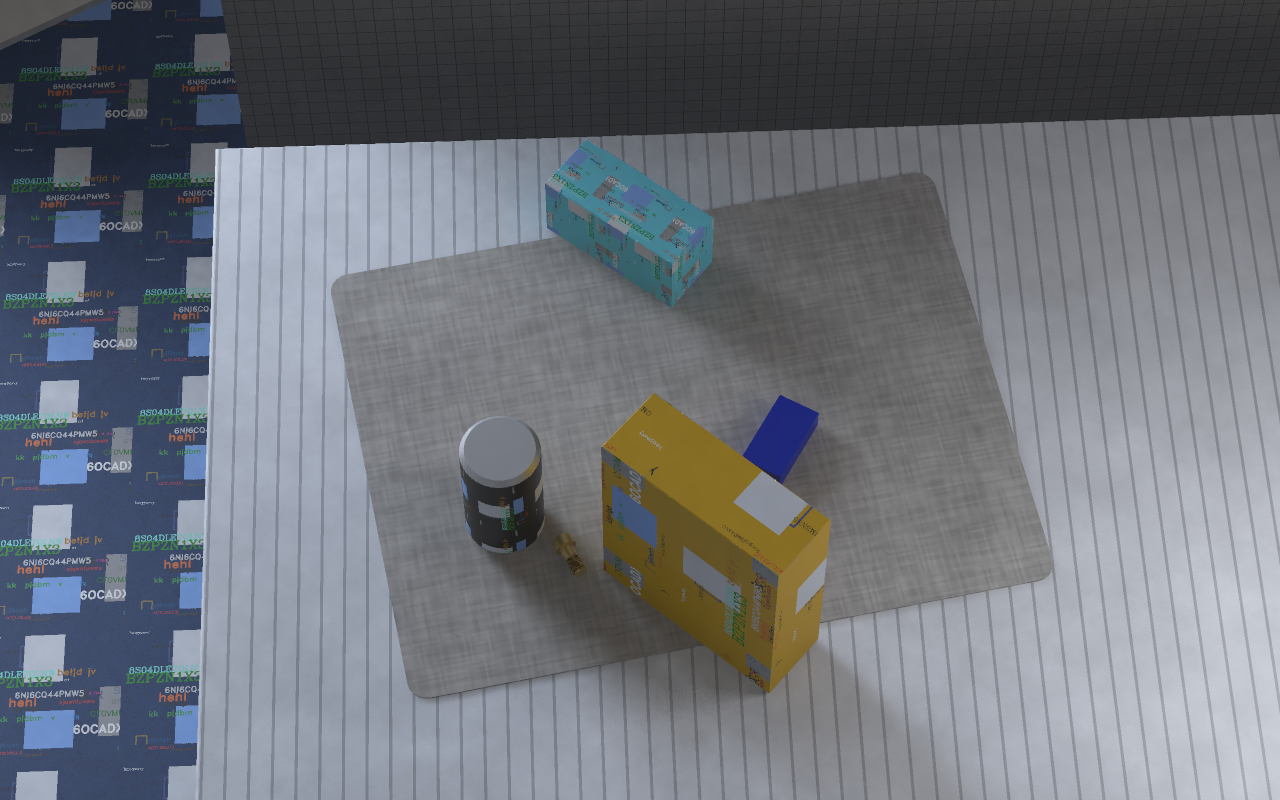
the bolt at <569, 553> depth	9ft
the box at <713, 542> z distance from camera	8ft
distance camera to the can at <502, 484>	9ft
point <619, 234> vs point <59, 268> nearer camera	point <619, 234>
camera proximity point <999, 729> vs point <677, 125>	point <999, 729>
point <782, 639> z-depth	8ft
